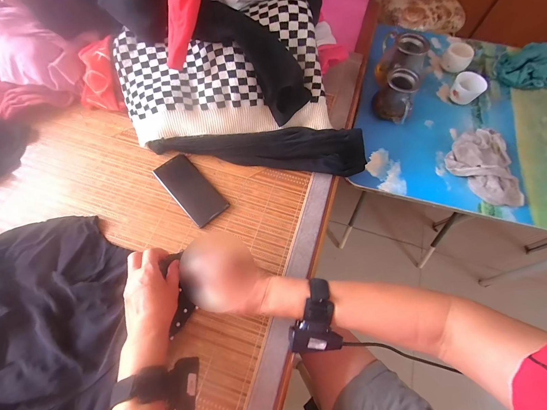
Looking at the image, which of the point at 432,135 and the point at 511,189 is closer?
the point at 511,189

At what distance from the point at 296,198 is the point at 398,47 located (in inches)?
18.22

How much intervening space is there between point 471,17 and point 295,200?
171.1cm

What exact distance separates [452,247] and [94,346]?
138.4cm

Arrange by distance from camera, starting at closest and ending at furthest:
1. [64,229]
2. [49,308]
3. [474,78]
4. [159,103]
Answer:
[49,308]
[64,229]
[159,103]
[474,78]

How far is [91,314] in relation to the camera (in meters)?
0.40

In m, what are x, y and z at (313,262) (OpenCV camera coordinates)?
(0.071, 0.102, 0.450)

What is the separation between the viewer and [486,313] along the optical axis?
0.26 meters

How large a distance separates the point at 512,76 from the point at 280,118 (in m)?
0.67

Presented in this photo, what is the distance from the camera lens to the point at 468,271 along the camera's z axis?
1135mm

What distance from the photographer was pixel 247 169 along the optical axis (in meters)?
0.53

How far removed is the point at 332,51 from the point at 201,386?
0.68 meters

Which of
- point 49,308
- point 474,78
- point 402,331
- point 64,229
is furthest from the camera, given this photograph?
point 474,78

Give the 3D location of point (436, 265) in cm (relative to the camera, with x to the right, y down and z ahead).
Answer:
(77.2, 28.8, 119.7)

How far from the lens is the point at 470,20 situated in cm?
140.5

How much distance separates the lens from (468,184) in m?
0.56

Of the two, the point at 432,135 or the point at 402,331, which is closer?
the point at 402,331

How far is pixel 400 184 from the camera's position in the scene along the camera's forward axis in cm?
55.9

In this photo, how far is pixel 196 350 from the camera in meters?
0.39

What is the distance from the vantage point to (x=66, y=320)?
390mm

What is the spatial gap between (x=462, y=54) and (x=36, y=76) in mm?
1019

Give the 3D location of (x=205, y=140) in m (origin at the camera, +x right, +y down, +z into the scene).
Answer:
(-0.141, -0.133, 0.528)

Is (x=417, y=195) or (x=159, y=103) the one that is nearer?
(x=159, y=103)
